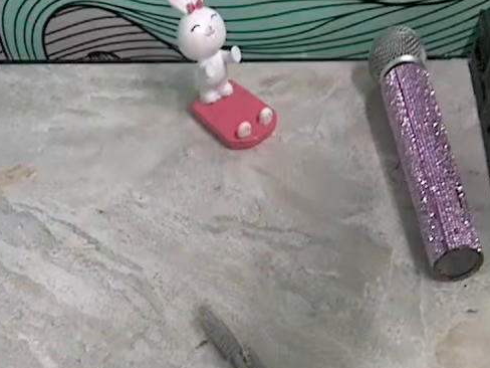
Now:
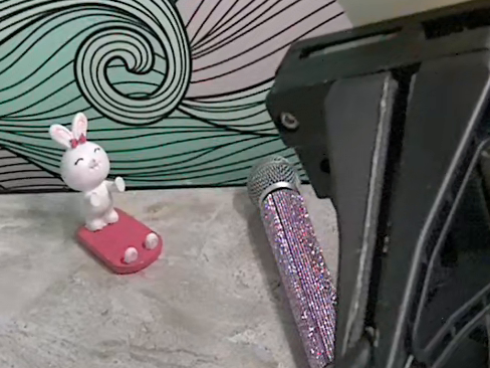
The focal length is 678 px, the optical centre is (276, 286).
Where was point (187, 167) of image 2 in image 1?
[305, 38]
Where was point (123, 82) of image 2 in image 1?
out of view
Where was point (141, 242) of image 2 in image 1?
[255, 117]
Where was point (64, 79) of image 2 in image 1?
out of view
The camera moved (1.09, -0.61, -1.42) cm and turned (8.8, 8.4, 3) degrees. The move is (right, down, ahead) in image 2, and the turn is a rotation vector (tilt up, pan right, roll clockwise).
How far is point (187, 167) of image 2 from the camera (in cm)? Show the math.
Match in image 1: (305, 38)
Lens distortion: small, but non-square pixels can throw off triangulation
Depth ≈ 74.9 cm
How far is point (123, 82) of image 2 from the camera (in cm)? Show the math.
Match in image 1: out of view, so can't triangulate
Depth ≈ 68.1 cm
